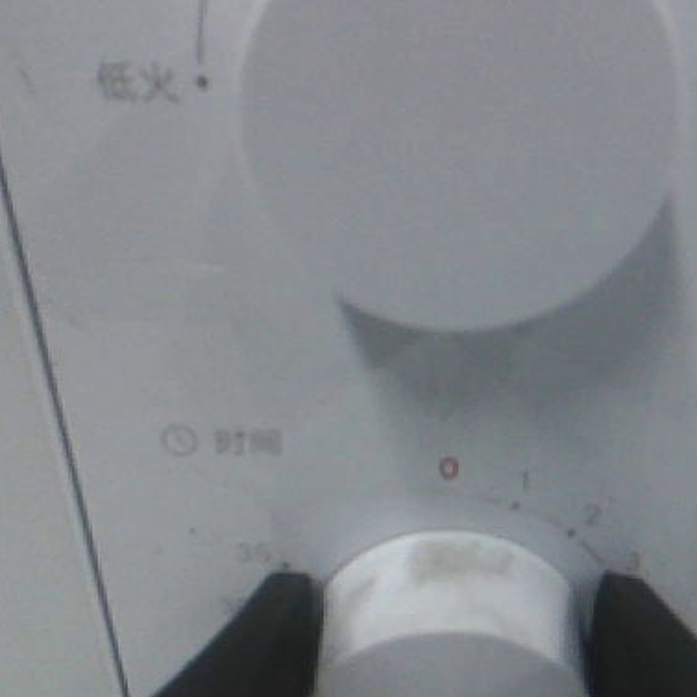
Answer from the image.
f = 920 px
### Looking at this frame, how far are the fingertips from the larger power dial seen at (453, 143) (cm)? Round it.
7 cm

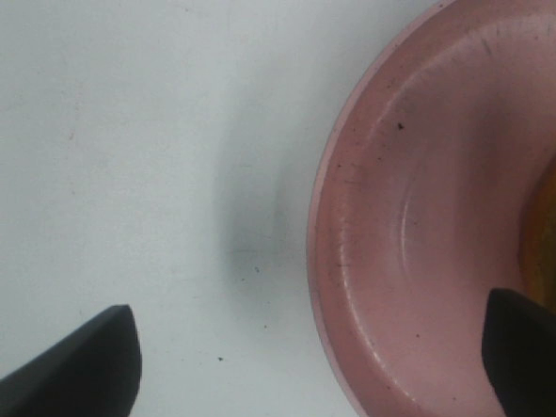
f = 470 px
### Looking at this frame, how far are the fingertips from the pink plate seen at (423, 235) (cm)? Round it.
9 cm

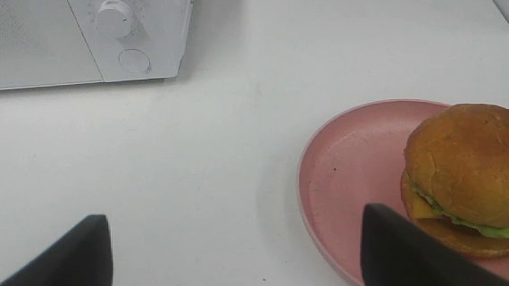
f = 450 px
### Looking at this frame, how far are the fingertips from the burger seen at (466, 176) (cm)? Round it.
25 cm

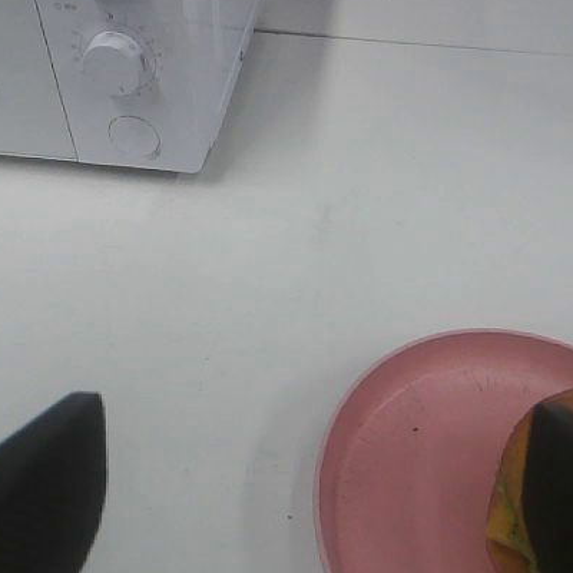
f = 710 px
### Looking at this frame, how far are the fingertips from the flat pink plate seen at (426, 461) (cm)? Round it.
28 cm

